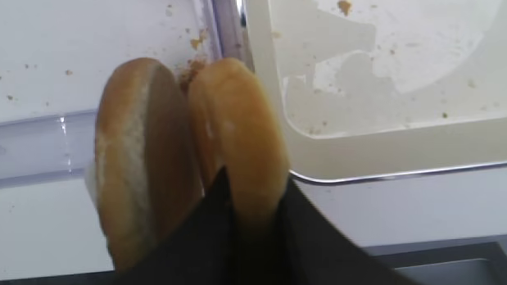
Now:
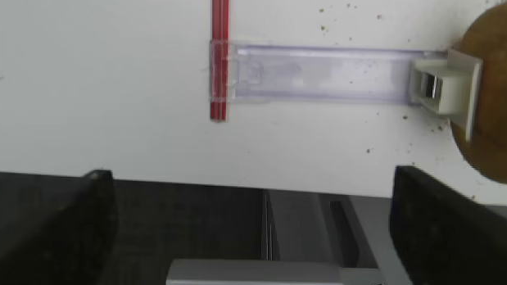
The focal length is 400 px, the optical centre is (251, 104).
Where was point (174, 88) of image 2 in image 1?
out of view
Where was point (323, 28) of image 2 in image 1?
[10, 97]
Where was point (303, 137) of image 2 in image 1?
[46, 219]
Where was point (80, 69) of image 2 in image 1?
out of view
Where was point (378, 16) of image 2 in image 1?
[67, 72]
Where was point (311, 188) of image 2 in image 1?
[80, 270]
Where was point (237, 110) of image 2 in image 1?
out of view
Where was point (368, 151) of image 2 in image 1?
hidden
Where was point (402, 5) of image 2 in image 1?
[89, 54]
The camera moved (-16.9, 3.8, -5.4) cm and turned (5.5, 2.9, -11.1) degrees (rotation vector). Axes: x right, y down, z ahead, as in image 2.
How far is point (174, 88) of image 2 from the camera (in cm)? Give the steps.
Same point in image 1: out of view, so can't triangulate
Depth by eye ≈ 25.8 cm
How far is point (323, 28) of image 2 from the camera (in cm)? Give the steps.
Same point in image 1: (10, 97)
Lens distortion: small
Corrected for the turn = (10, 97) rotated by (-5.5, -2.9, 11.1) degrees = (-15, 86)
Shift in x = -15 - 323 = -338 px
Pixels from centre = -15 - 251 = -266 px
Depth = (focal length · move right - pixels from centre · move ahead) / shift = (400 · (-16.9) - (-266) · (-5.4)) / (-338) = (-6760 - 1436.4) / (-338) = -8196.4 / (-338) = 24.2 cm
